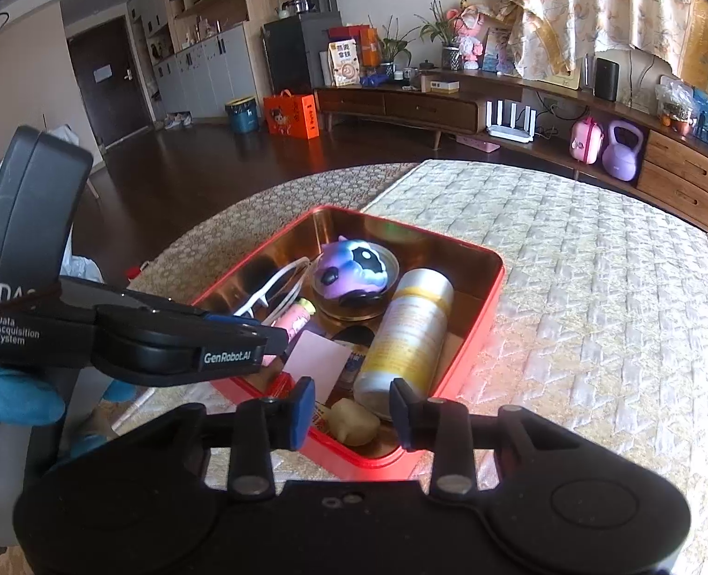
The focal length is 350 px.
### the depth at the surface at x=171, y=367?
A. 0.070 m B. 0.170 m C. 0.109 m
C.

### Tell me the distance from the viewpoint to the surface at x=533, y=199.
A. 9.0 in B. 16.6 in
B.

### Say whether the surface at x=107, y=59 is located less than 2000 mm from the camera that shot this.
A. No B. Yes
A.

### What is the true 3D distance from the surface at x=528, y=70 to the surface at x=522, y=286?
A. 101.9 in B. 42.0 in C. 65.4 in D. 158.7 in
C.

